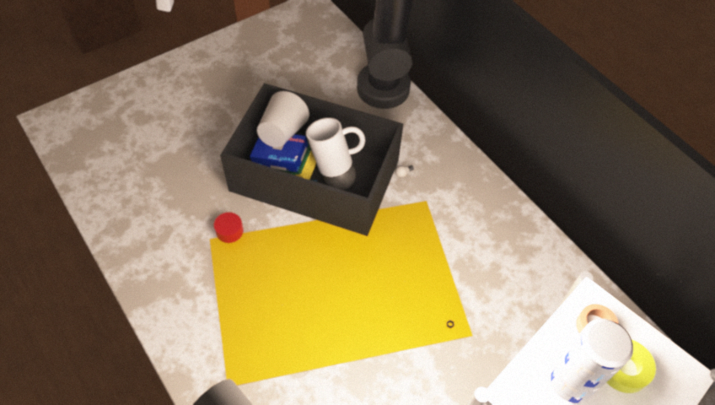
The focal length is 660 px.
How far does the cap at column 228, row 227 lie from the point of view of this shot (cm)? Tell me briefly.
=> Depth: 125 centimeters.
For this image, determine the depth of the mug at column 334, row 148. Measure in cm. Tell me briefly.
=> It's about 122 centimeters away.
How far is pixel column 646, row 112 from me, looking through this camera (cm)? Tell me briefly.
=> About 106 centimeters from the camera.
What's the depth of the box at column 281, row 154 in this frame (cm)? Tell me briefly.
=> That's 128 centimeters.
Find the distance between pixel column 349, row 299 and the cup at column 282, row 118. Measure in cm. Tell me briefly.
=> Roughly 37 centimeters.
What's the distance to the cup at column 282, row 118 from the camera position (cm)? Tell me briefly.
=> Approximately 126 centimeters.
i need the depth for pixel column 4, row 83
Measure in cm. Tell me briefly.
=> Approximately 254 centimeters.
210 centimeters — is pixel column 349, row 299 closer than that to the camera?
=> yep
